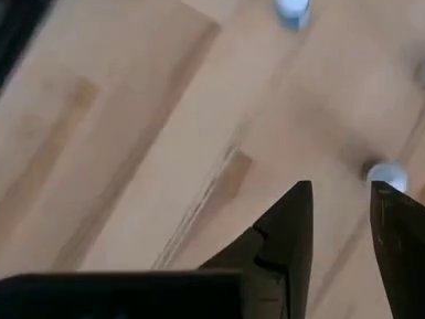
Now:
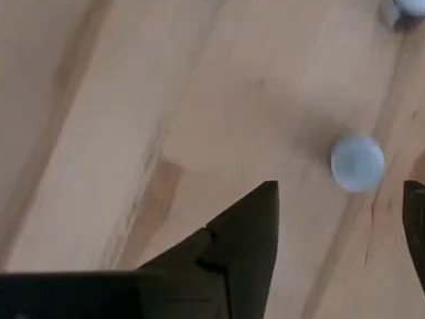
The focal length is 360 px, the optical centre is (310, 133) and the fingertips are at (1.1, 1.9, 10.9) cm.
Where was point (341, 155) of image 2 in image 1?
[373, 173]
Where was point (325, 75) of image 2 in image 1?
[368, 111]
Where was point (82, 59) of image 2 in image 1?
[191, 69]
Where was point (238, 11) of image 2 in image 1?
[312, 53]
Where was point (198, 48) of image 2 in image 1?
[278, 75]
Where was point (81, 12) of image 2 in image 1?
[197, 35]
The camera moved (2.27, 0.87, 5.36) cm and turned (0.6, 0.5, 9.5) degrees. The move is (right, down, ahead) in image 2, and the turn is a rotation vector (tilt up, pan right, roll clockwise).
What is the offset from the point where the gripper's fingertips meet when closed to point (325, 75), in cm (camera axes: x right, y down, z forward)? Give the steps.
In image 1: (368, 111)
Lens distortion: small
With the camera's turn undone = (368, 111) rotated by (-0.6, -0.5, -9.5) degrees = (361, 106)
Shift in x = 361 - 325 = 36 px
Pixels from centre = 361 - 310 = 51 px
Depth = (focal length * move right - pixels from centre * move ahead) / shift = (360 * 2.27 - 51 * 5.36) / 36 = (817.2 - 273.36) / 36 = 543.84 / 36 = 15.1 cm
Right of the camera = (x - centre x) * depth / focal length = (325 - 310) * 15.1 / 360 = 0.6 cm
Down from the camera = (y - centre y) * depth / focal length = (75 - 133) * 15.1 / 360 = -2.4 cm
Offset = (right, down, depth) - fingertips = (0.6, -2.4, 15.1) - (1.1, 1.9, 10.9) = (-0.5, -4.3, 4.2) cm
Between the fingers? no
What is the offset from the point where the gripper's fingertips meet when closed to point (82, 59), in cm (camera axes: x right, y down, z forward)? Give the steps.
In image 1: (191, 69)
Lens distortion: small
With the camera's turn undone = (191, 69) rotated by (-0.6, -0.5, -9.5) degrees = (179, 93)
Shift in x = 179 - 82 = 97 px
Pixels from centre = 179 - 310 = -131 px
Depth = (focal length * move right - pixels from centre * move ahead) / shift = (360 * 2.27 - (-131) * 5.36) / 97 = (817.2 - (-702.16)) / 97 = 1519.36 / 97 = 15.7 cm
Right of the camera: about -10.1 cm
Down from the camera: about -3.3 cm
Offset = (right, down, depth) - fingertips = (-10.1, -3.3, 15.7) - (1.1, 1.9, 10.9) = (-11.2, -5.2, 4.8) cm
Between the fingers? no
